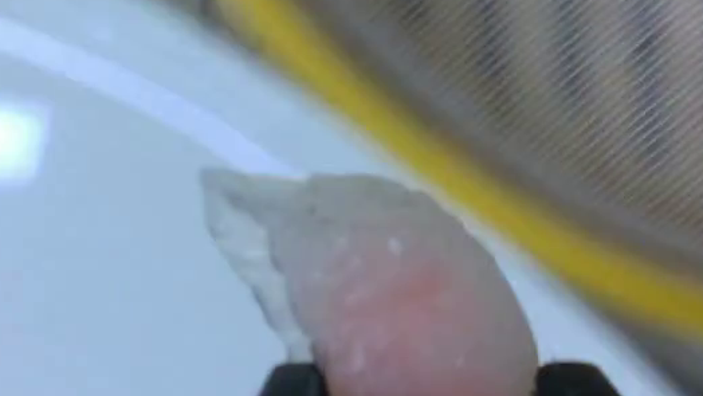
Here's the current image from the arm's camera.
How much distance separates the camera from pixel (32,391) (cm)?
Around 25.8 cm.

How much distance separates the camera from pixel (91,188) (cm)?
Around 25.0 cm.

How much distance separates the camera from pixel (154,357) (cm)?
Around 25.5 cm.

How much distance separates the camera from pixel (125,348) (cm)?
Around 25.5 cm.

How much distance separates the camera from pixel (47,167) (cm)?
Around 25.0 cm.

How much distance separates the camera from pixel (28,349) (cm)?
Around 25.7 cm.

